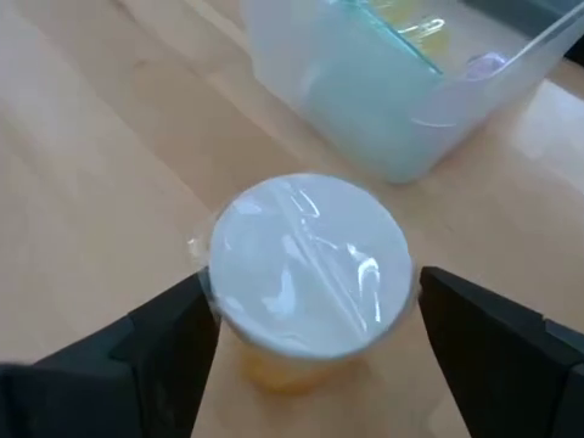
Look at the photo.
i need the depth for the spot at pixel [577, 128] Around 219 mm.
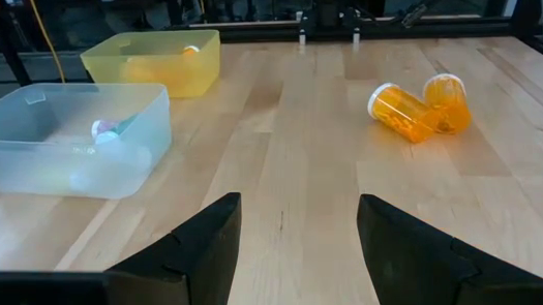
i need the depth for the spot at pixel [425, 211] Around 283 mm.
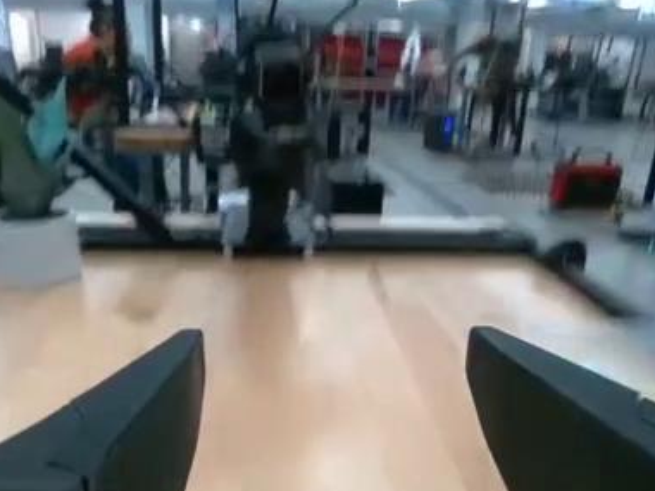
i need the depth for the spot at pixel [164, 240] Around 769 mm.
